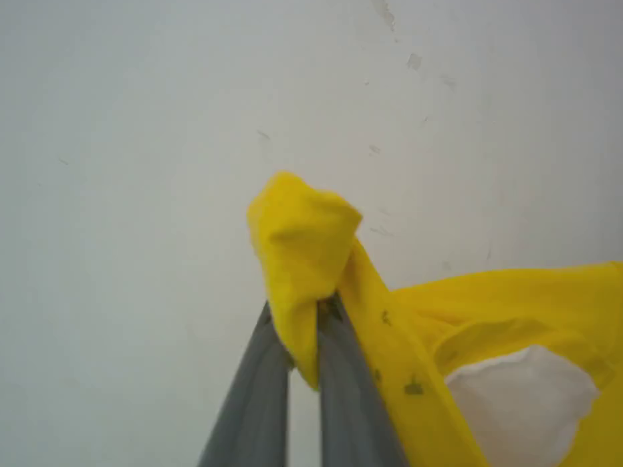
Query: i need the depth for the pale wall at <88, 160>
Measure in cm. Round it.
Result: Around 33 centimeters.
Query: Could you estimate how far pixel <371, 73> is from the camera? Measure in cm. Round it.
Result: It's about 34 centimeters away.
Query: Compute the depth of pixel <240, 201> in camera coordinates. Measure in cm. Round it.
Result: Looks like 36 centimeters.
